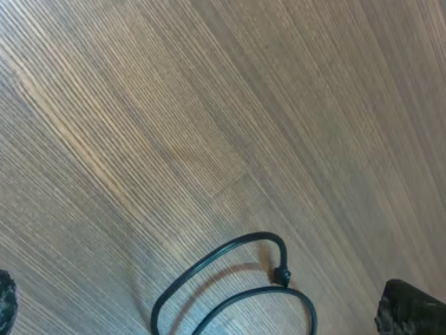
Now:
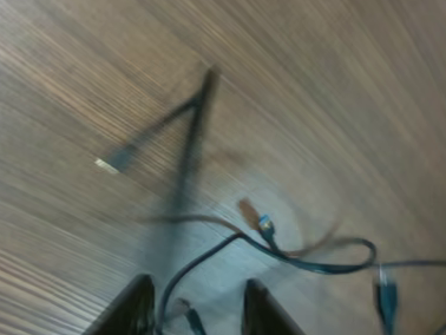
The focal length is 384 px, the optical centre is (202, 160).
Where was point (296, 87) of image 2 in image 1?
[329, 214]
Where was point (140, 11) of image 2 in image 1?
[205, 115]
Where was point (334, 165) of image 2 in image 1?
[349, 298]
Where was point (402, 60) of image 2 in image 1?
[426, 205]
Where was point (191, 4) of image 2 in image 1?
[252, 118]
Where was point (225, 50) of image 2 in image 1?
[273, 166]
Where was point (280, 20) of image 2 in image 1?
[326, 148]
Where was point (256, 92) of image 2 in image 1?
[292, 212]
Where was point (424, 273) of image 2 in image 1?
out of view
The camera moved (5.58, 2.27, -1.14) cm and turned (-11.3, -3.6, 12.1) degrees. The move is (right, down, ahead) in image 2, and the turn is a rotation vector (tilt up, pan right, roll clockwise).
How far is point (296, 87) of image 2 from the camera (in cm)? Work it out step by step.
Same point in image 1: (329, 214)
Lens distortion: small
Without the rotation = (329, 214) rotated by (11.3, 3.6, -12.1) degrees = (357, 108)
Shift in x = 357 − 296 = 61 px
Pixels from centre = 357 − 202 = 155 px
Depth = (focal length × move right − pixels from centre × move ahead) ÷ shift = (384 × 5.58 − 155 × (-1.14)) ÷ 61 = (2142.72 − (-176.7)) ÷ 61 = 2319.42 ÷ 61 = 38.0 cm
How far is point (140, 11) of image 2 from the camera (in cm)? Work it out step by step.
Same point in image 1: (205, 115)
Lens distortion: small
Without the rotation = (205, 115) rotated by (11.3, 3.6, -12.1) degrees = (212, 34)
Shift in x = 212 − 140 = 72 px
Pixels from centre = 212 − 202 = 10 px
Depth = (focal length × move right − pixels from centre × move ahead) ÷ shift = (384 × 5.58 − 10 × (-1.14)) ÷ 72 = (2142.72 − (-11.4)) ÷ 72 = 2154.12 ÷ 72 = 29.9 cm
